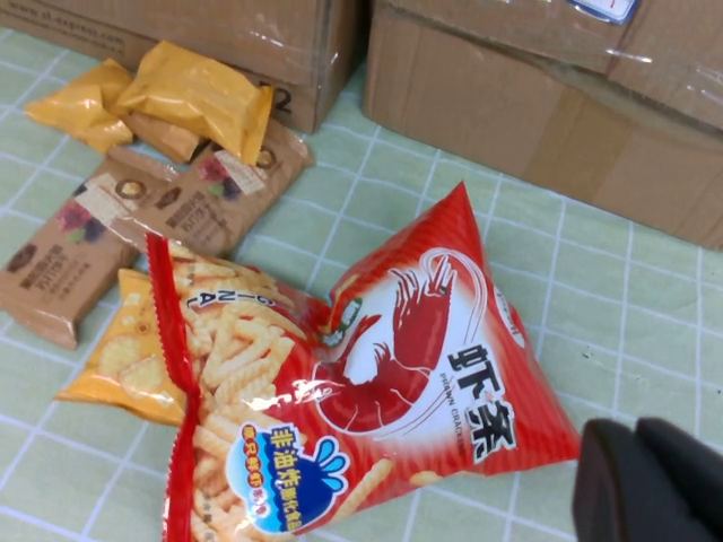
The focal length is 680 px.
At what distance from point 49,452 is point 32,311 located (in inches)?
3.05

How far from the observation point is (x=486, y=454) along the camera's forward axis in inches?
13.08

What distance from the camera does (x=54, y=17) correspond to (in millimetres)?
504

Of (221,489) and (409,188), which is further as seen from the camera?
(409,188)

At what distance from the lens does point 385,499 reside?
1.090 ft

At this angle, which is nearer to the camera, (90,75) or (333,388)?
(333,388)

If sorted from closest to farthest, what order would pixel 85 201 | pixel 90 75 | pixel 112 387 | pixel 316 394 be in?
pixel 316 394 → pixel 112 387 → pixel 85 201 → pixel 90 75

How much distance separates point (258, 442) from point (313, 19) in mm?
261

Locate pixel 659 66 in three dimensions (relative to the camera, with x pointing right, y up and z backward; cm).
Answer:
(16.8, 12.5, -38.9)

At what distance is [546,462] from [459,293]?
0.326 feet

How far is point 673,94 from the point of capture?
398 millimetres

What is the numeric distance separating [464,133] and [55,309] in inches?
11.61

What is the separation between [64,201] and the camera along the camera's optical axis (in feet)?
1.439

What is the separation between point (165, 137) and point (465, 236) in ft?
0.698

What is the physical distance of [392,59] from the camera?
0.468 metres

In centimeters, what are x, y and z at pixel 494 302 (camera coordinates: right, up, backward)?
(7.0, -0.8, -35.7)

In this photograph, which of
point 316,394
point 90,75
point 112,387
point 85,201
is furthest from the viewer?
point 90,75

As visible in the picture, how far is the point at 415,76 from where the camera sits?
47.2 cm

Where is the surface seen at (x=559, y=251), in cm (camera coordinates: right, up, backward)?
(13.7, 2.5, -47.4)

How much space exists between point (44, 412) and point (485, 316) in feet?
0.768

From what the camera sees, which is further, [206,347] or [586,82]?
[586,82]

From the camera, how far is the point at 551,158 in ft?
1.581

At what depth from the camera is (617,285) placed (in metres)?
0.464
